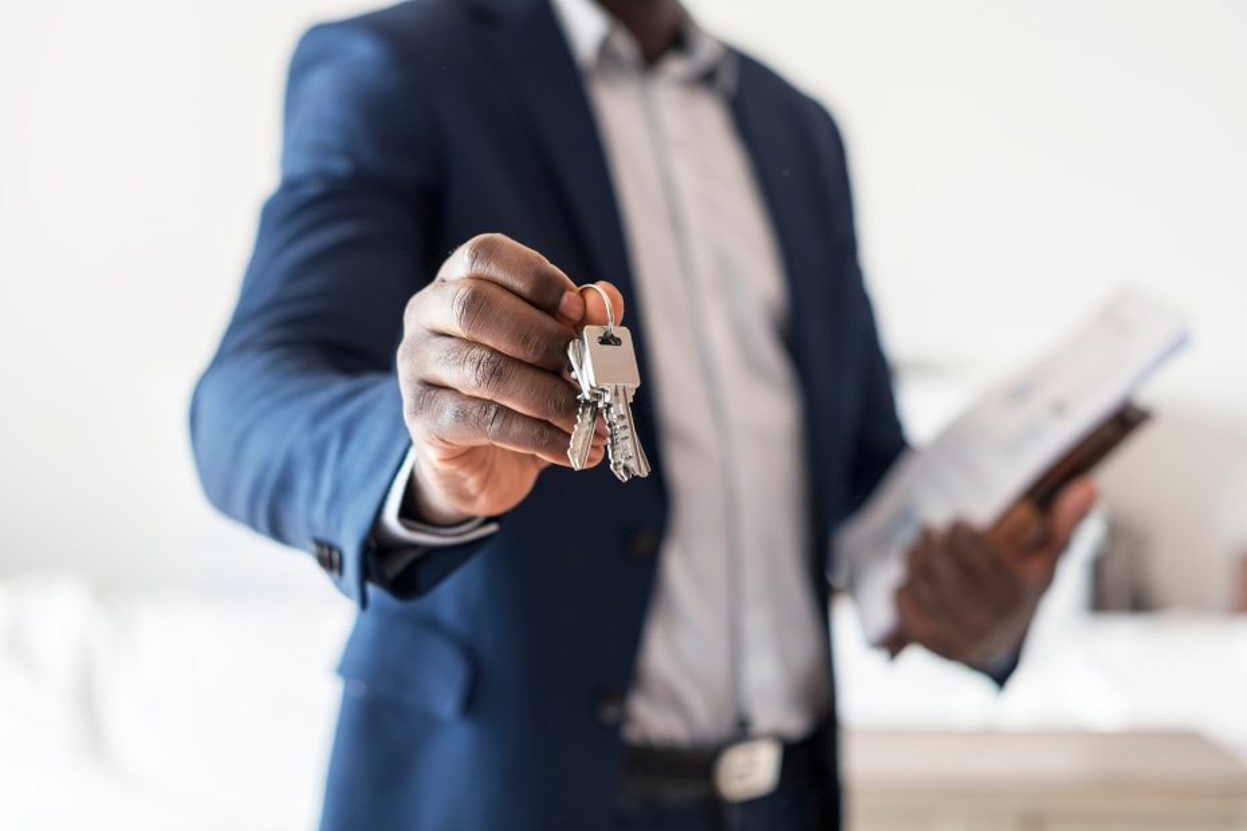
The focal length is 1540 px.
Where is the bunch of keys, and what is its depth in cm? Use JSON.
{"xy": [606, 394], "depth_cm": 49.3}
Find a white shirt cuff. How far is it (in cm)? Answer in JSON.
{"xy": [420, 531], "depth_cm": 66.5}
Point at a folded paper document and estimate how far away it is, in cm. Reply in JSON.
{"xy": [1010, 446], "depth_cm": 124.2}
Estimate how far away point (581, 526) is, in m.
0.831
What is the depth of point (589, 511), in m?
0.830
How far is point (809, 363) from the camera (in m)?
1.032
